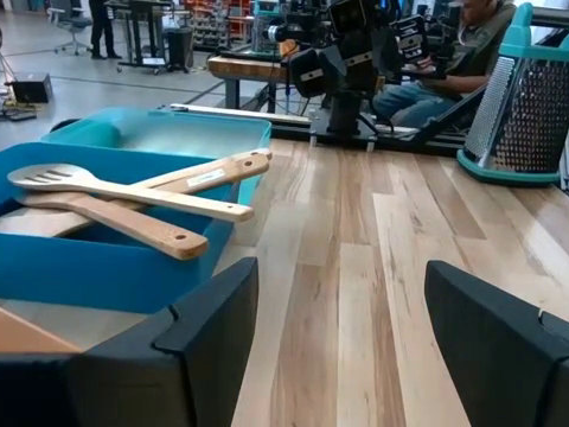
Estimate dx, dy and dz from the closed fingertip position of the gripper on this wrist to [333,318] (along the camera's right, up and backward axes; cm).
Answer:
(2.7, -7.4, -23.2)

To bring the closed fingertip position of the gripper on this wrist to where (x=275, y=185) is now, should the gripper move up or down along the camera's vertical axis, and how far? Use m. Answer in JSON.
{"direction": "up", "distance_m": 0.060}

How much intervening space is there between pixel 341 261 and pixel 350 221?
0.084m

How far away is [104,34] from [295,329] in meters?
6.325

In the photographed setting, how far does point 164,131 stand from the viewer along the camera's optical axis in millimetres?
675

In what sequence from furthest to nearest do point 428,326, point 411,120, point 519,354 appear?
point 411,120 → point 428,326 → point 519,354

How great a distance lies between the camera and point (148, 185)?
393 mm

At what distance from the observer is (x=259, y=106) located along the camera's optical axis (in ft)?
8.536

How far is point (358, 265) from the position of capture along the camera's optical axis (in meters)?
0.408

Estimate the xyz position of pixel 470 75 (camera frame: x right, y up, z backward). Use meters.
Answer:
(1.054, 0.785, -2.109)

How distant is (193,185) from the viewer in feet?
1.249

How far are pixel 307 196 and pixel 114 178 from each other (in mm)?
242

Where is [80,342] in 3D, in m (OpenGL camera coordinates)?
(-0.155, -0.098, -0.299)

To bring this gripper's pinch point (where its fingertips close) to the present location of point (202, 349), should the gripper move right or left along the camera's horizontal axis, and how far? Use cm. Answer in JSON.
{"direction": "left", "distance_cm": 3.1}

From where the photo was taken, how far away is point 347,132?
72.4cm

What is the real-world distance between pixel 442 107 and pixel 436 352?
2014 millimetres

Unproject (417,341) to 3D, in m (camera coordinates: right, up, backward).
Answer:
(0.115, -0.109, -0.321)

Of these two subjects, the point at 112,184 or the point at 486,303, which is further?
the point at 112,184

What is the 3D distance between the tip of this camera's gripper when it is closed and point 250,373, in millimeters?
212

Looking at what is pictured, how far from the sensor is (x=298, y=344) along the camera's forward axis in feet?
1.032

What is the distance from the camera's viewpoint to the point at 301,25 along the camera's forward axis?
1.717m

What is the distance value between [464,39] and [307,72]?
192.9cm

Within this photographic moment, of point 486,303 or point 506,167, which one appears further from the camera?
point 506,167

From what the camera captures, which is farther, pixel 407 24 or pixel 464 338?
pixel 407 24

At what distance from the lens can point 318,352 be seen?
1.011ft

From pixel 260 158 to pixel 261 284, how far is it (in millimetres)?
129

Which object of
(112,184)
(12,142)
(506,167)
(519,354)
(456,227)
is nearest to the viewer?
(519,354)
